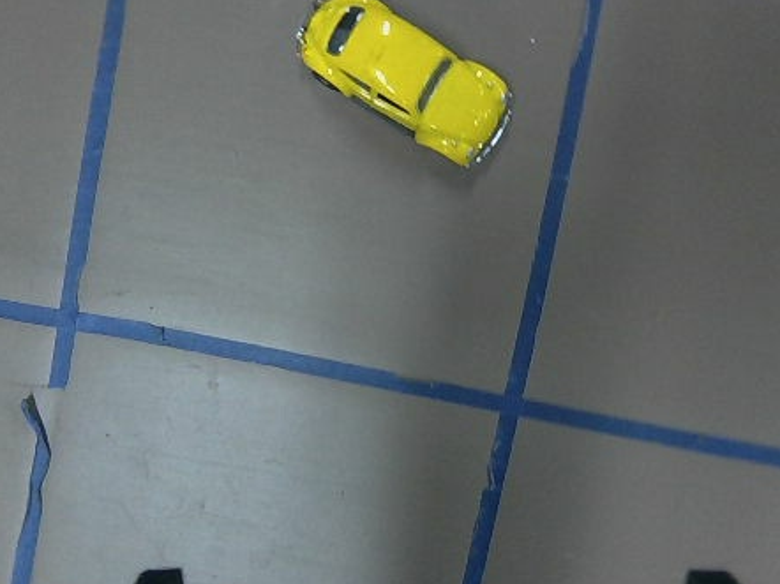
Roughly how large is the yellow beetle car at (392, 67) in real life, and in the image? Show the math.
Actual size ~ 11.3 cm
Edge pixels: (309, 15), (501, 135)
Size in the image = sqrt((501 - 309)**2 + (135 - 15)**2) = 226 px
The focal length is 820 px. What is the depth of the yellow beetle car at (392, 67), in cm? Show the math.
Depth = focal length * actual size / size in the image = 820 * 11.3 / 226 = 41.0 cm
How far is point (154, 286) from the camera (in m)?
0.430
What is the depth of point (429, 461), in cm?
43.6
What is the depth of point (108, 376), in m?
0.432
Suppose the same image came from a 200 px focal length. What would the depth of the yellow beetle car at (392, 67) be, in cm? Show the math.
Depth = focal length * actual size / size in the image = 200 * 11.3 / 226 = 10.0 cm
